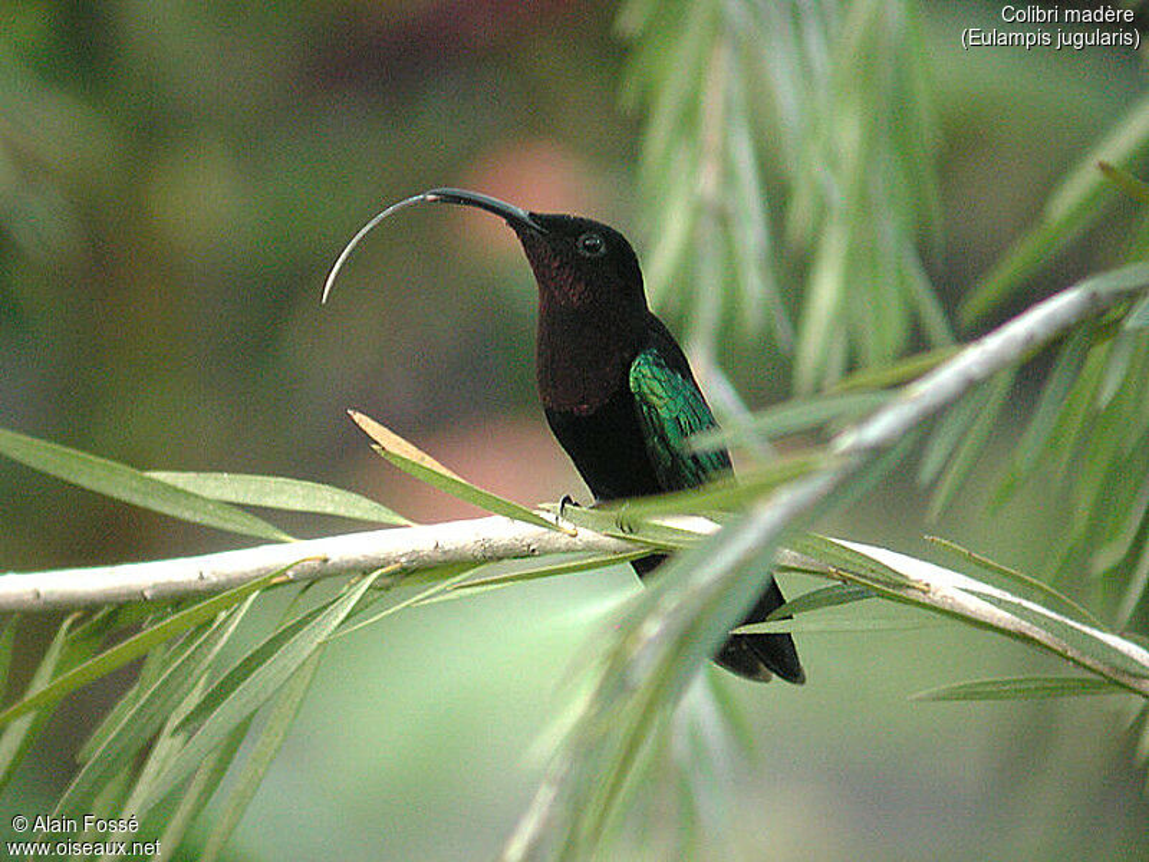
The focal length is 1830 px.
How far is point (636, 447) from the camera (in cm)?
36.6
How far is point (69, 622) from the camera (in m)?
0.275
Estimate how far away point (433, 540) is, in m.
0.271
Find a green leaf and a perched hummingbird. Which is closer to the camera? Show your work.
Green leaf: pixel (279, 493), depth: about 27.6 cm
Perched hummingbird: pixel (616, 382), depth: about 36.0 cm
Comparison: 27.6 < 36.0
Closer to the camera: green leaf
